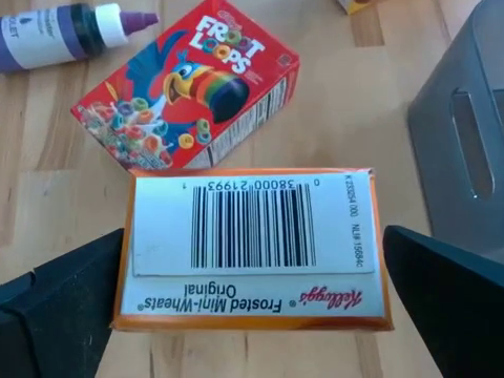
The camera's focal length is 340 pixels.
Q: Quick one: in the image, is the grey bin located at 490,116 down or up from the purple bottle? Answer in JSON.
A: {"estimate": "down"}
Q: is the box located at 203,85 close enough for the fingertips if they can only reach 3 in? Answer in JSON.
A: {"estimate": false}
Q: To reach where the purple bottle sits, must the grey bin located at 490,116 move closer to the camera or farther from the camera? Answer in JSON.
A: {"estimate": "farther"}
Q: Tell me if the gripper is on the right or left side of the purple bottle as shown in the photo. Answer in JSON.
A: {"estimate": "right"}
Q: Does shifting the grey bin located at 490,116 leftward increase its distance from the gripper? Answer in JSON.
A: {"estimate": false}
